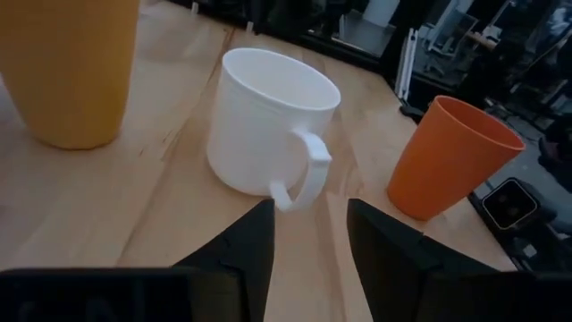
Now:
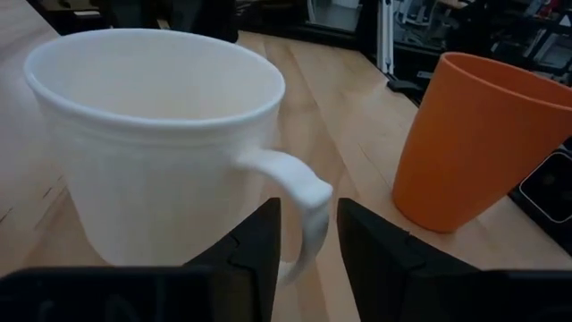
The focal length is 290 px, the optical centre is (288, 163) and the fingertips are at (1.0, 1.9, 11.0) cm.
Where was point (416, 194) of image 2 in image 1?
[404, 190]
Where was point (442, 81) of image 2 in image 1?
[431, 117]
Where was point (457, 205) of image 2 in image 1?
[430, 200]
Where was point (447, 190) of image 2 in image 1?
[425, 189]
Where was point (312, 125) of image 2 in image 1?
[336, 130]
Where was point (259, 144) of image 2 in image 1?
[308, 127]
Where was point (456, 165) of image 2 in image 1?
[432, 174]
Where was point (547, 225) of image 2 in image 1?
[494, 229]
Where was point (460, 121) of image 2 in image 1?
[438, 145]
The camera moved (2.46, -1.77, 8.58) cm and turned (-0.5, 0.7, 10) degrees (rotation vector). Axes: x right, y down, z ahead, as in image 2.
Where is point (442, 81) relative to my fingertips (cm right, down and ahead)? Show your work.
In image 1: (431, 117)
Lens distortion: small
Corrected for the turn = (431, 117) rotated by (0.5, -0.7, -10) degrees = (417, 91)
Parallax in x = 417 - 442 = -25 px
Pixels from centre = 417 - 288 = 129 px
Depth = (focal length × move right - pixels from centre × move ahead) / parallax = (290 × 2.46 - 129 × 8.58) / (-25) = (713.4 - 1106.82) / (-25) = -393.42 / (-25) = 15.7 cm
Right of the camera ≈ 8.5 cm
Down from the camera ≈ -4.4 cm
From the fingertips = (right, down, depth) - fingertips = (8.5, -4.4, 15.7) - (1.0, 1.9, 11.0) = (7.5, -6.3, 4.7) cm
Would the fingertips close on that exact spot? no
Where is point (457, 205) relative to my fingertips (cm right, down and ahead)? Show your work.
In image 1: (430, 200)
Lens distortion: small
Corrected for the turn = (430, 200) rotated by (0.5, -0.7, -10) degrees = (430, 172)
Parallax in y = 172 - 205 = -33 px
Pixels from centre = 172 - 163 = 9 px
Depth = (focal length × move down - pixels from centre × move ahead) / parallax = (290 × (-1.77) - 9 × 8.58) / (-33) = (-513.3 - 77.22) / (-33) = -590.52 / (-33) = 17.9 cm
Right of the camera = (x - centre x) × depth / focal length = (457 - 288) × 17.9 / 290 = 10.4 cm
Down from the camera = (y - centre y) × depth / focal length = (205 - 163) × 17.9 / 290 = 2.6 cm
From the fingertips = (right, down, depth) - fingertips = (10.4, 2.6, 17.9) - (1.0, 1.9, 11.0) = (9.4, 0.7, 6.9) cm
Would the fingertips close on that exact spot? no
